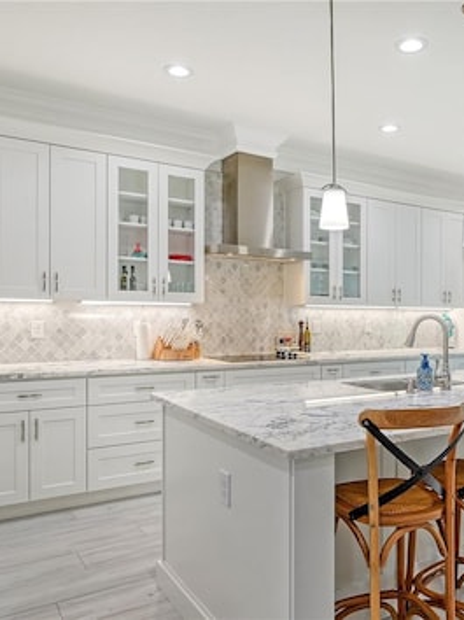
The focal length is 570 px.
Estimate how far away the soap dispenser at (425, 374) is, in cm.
293.2
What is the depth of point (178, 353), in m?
4.461
